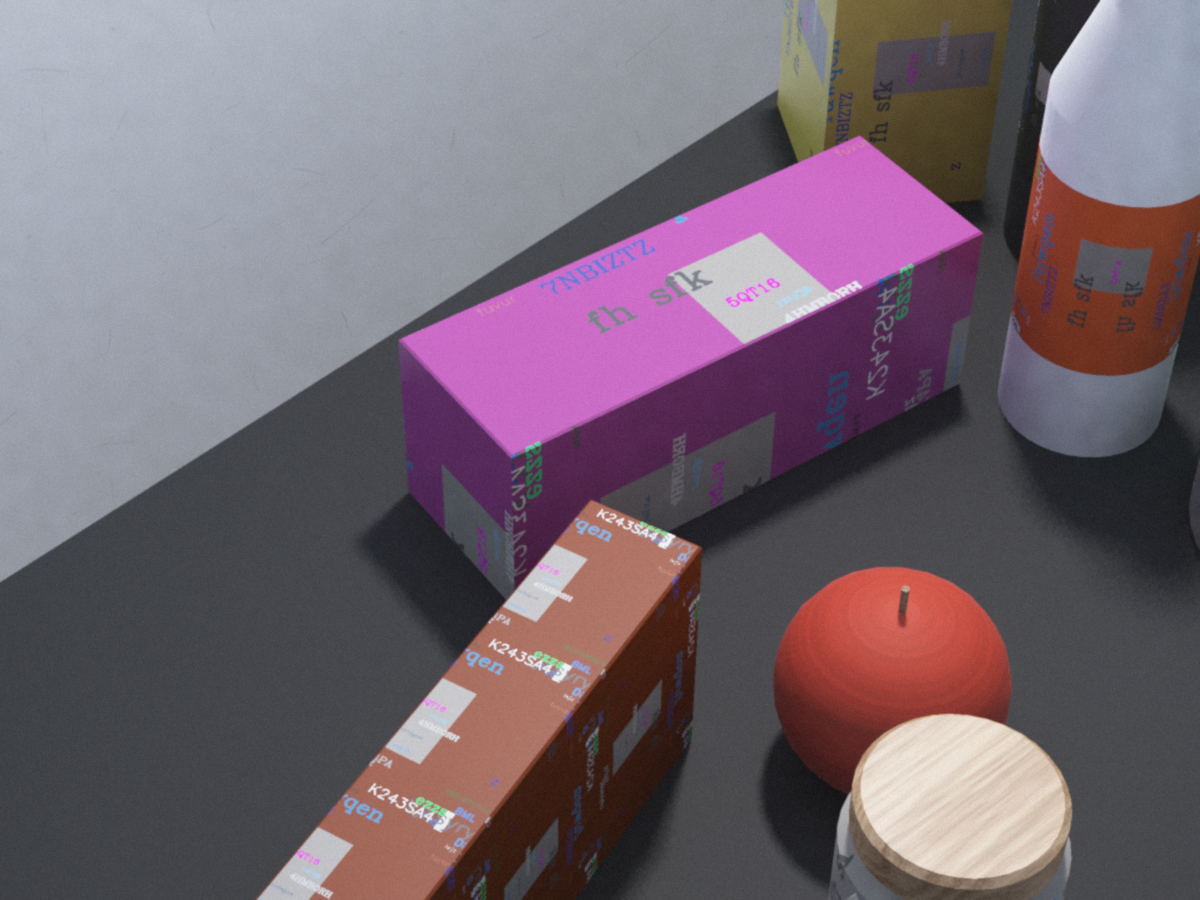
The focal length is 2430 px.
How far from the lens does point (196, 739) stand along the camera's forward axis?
781 millimetres

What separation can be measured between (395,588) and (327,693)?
5.0 cm

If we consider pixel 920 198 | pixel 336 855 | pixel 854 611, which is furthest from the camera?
pixel 920 198

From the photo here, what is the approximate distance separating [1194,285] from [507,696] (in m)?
0.395

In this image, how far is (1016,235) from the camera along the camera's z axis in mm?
950

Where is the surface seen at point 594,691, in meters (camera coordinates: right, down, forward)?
(-0.002, 0.068, 0.682)

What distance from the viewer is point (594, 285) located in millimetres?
830

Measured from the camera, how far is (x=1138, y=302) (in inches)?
32.49

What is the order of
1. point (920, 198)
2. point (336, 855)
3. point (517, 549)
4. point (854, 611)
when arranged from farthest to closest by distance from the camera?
point (920, 198) > point (517, 549) > point (854, 611) > point (336, 855)

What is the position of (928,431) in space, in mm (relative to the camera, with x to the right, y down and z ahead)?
(120, -7, 885)

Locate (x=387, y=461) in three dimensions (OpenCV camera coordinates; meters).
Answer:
(-0.076, 0.004, 0.872)

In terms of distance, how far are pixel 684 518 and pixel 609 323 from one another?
7.8 cm

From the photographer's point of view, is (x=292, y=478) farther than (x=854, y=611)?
Yes

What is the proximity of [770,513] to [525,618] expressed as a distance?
179 millimetres

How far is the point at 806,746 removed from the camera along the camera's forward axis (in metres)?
0.739

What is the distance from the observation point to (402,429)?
884mm

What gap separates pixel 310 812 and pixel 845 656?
6.90 inches

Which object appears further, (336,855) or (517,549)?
(517,549)

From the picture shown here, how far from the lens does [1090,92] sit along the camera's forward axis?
0.782 metres

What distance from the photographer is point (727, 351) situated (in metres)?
0.806

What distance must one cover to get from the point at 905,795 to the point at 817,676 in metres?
0.118

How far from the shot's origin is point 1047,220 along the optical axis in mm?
821

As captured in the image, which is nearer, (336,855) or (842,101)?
(336,855)
